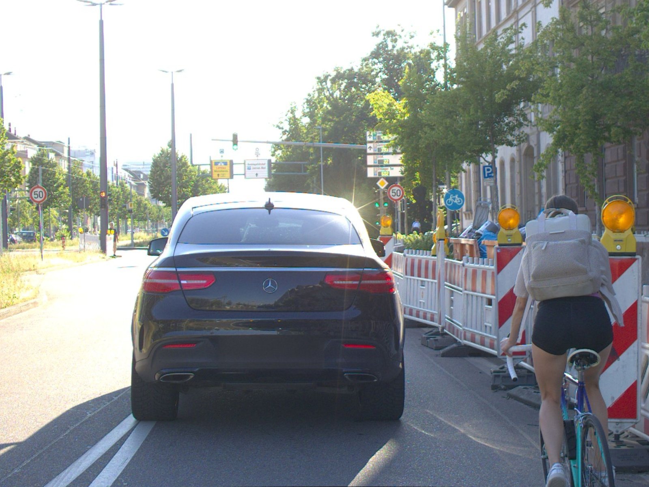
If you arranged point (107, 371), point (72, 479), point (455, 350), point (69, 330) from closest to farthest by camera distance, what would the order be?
point (72, 479) < point (107, 371) < point (455, 350) < point (69, 330)

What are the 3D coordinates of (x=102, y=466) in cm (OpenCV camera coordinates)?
(-138, 138, 868)

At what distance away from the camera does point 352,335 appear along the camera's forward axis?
9.19 metres

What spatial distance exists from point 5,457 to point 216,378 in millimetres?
1475

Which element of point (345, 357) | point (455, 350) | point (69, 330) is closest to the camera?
point (345, 357)

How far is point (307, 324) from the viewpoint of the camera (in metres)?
9.30

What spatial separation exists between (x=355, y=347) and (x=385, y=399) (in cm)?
81

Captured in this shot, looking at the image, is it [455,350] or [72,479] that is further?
[455,350]

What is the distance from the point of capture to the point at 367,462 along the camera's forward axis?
29.1 ft

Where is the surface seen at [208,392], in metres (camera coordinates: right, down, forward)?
(-0.81, 1.03, 9.71)

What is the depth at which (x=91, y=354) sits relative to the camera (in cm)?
1595

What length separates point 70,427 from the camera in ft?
33.5

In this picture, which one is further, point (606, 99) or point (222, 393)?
point (606, 99)

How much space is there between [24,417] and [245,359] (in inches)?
89.5

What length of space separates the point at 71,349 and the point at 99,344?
0.69 m

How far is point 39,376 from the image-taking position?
1374cm

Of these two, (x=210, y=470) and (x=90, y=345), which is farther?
(x=90, y=345)

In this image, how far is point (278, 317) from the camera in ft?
29.5

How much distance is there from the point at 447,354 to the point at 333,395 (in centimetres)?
586

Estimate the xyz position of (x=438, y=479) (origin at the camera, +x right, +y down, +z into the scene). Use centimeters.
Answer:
(68, 140, 833)

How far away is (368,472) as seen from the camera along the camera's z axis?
8794mm

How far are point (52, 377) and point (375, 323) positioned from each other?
17.1ft

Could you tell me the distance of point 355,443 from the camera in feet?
31.2
